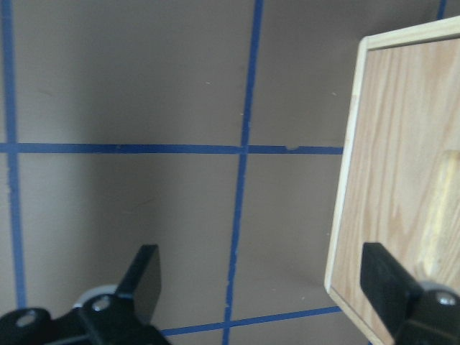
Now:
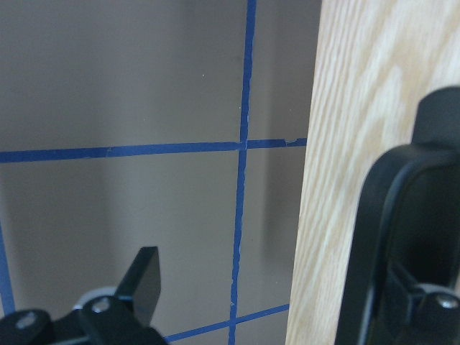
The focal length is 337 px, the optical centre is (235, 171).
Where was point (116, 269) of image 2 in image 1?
[117, 256]
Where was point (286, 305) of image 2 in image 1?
[282, 314]
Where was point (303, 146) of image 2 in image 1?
[306, 155]
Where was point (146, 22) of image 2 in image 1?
[157, 32]
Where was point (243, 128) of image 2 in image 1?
[244, 134]
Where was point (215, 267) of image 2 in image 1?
[212, 266]
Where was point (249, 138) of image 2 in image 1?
[249, 143]
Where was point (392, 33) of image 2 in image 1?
moved
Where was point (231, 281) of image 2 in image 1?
[227, 282]
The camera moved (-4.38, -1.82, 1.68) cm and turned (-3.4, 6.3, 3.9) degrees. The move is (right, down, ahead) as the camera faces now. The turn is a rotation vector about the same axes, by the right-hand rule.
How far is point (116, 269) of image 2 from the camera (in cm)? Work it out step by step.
In image 1: (117, 256)
Lens distortion: small
Corrected for the turn = (117, 256) rotated by (3.4, -6.3, -3.9) degrees = (81, 248)
Parallax in x = 81 − 116 = -35 px
Pixels from centre = 81 − 235 = -154 px
Depth = (focal length × move right − pixels from centre × move ahead) ÷ parallax = (337 × (-4.38) − (-154) × 1.68) ÷ (-35) = (-1476.06 − (-258.72)) ÷ (-35) = -1217.34 ÷ (-35) = 34.8 cm
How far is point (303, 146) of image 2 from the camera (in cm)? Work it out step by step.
In image 1: (306, 155)
Lens distortion: small
Corrected for the turn = (306, 155) rotated by (3.4, -6.3, -3.9) degrees = (266, 132)
Parallax in x = 266 − 303 = -37 px
Pixels from centre = 266 − 235 = 31 px
Depth = (focal length × move right − pixels from centre × move ahead) ÷ parallax = (337 × (-4.38) − 31 × 1.68) ÷ (-37) = (-1476.06 − 52.08) ÷ (-37) = -1528.14 ÷ (-37) = 41.3 cm
